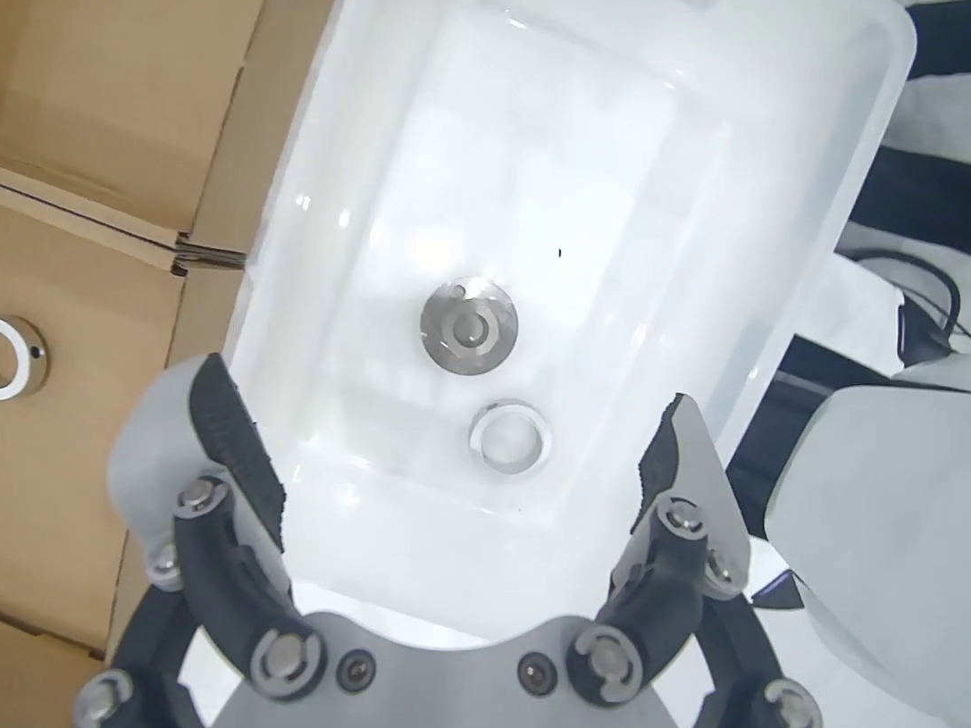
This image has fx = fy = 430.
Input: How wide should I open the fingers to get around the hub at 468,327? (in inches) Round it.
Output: 2 in
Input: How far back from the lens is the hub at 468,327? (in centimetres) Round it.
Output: 23 cm
